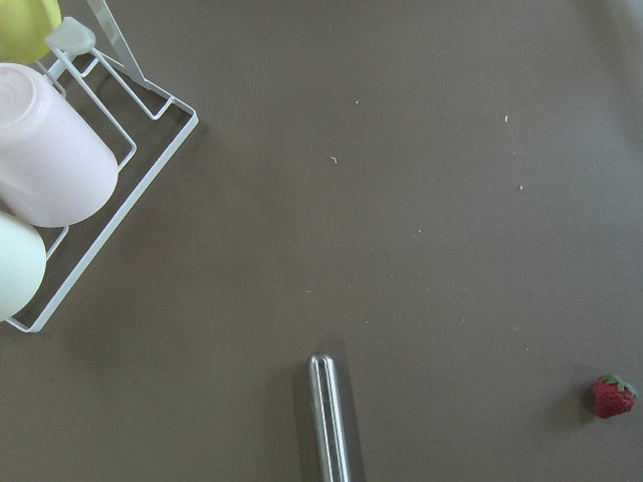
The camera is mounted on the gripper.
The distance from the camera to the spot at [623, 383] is 38.0 cm.
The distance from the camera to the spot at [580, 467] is 38.6 cm.
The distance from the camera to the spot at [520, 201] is 43.6 cm.
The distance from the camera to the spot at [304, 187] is 42.0 cm.
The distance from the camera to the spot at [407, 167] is 43.4 cm.
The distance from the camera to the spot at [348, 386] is 38.5 cm.
